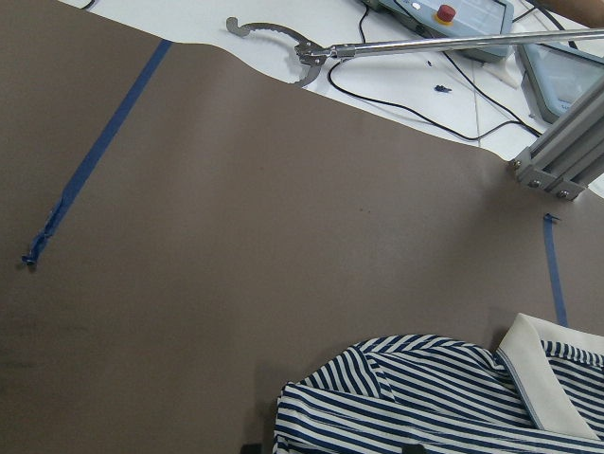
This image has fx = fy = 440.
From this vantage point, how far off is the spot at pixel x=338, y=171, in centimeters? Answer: ~39.1 cm
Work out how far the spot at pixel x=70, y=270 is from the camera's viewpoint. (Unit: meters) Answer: ~0.279 m
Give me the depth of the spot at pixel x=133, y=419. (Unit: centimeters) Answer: ~24.5 cm
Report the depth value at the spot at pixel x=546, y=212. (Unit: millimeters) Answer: ~438 mm
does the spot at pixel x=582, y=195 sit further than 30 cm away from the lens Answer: Yes
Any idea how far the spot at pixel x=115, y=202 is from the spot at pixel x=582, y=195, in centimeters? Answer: ~45.7 cm
